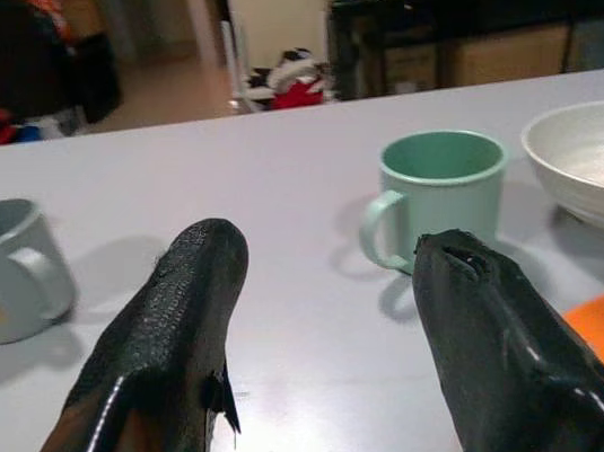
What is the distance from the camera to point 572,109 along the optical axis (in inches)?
14.65

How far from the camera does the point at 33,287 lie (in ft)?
1.037

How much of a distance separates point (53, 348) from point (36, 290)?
0.139 ft

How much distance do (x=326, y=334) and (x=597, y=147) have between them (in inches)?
10.59

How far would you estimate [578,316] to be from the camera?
0.869 ft

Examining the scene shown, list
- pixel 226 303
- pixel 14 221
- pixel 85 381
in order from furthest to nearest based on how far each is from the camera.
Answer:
pixel 14 221 → pixel 226 303 → pixel 85 381

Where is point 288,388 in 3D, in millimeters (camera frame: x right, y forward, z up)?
(-8, 265, -92)

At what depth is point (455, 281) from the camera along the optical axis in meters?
0.079

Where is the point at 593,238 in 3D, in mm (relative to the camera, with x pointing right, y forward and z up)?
(212, 341, -9)

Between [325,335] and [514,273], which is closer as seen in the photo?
[514,273]

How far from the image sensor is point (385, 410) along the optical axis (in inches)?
9.64

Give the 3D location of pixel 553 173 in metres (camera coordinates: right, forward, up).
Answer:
(0.167, 0.308, 0.035)

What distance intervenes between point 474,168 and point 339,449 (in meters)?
0.211

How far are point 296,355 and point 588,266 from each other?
0.209 metres

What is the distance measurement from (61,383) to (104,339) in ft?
0.895

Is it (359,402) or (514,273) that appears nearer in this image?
(514,273)

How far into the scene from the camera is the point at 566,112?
1.219 feet

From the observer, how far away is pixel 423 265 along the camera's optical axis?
0.314 ft

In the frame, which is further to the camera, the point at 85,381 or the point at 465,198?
the point at 465,198

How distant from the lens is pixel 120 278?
37.5 centimetres

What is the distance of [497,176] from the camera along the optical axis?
28.7 centimetres

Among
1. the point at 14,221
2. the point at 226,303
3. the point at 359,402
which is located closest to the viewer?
the point at 226,303

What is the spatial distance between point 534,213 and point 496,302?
13.62 inches
